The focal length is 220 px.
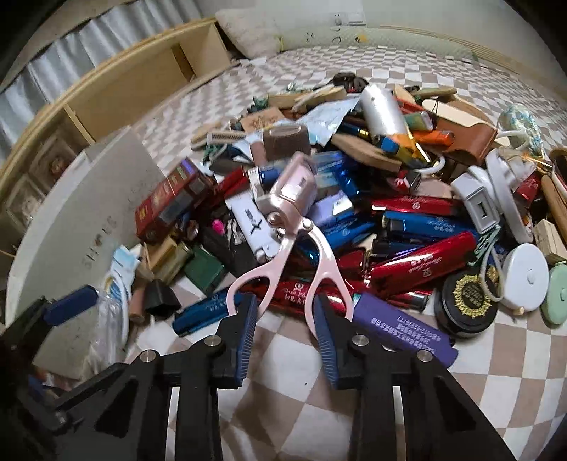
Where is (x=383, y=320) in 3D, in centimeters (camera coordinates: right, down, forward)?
(5.8, 4.6, 11.6)

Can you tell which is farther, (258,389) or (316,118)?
(316,118)

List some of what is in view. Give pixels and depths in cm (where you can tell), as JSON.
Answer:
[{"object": "pink eyelash curler", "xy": [294, 212], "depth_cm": 13.2}, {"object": "white box", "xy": [88, 212]}]

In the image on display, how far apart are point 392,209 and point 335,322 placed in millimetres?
99

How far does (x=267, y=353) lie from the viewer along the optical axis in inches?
5.35

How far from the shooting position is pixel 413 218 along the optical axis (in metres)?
0.132

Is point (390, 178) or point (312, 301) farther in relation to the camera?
point (390, 178)

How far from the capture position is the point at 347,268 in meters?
0.141

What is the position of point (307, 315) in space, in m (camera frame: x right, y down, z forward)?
(0.013, 0.041, 0.120)

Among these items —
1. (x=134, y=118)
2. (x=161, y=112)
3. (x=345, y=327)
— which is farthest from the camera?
(x=134, y=118)

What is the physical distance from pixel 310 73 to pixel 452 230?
558mm

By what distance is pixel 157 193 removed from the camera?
19.5 cm

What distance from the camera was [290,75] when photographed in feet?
1.561

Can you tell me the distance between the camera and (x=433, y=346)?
0.098 m

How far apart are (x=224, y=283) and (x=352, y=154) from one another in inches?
6.00

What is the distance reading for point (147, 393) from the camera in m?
0.047

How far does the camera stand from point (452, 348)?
3.64 inches

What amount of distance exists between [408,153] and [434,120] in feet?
0.334
